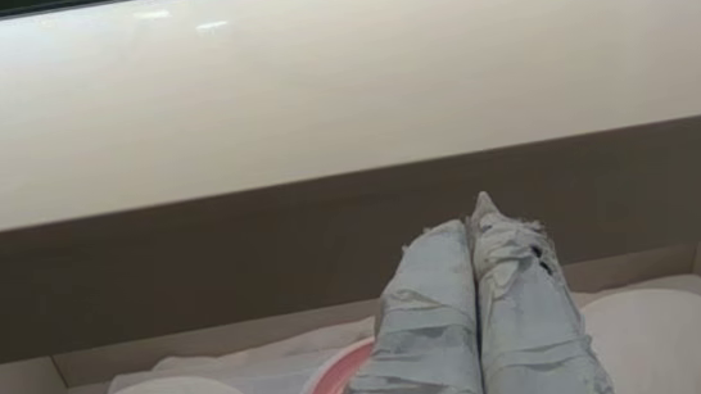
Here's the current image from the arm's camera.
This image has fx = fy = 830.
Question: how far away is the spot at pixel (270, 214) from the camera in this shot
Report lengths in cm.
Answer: 42.7 centimetres

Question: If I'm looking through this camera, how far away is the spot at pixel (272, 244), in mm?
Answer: 439 millimetres

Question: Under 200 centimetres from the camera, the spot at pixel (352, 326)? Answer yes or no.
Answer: yes

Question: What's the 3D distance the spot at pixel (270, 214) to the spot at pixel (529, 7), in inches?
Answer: 9.4 inches

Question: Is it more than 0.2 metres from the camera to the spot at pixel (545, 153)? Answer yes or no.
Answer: yes

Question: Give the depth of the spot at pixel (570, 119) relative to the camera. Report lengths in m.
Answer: 0.432 metres

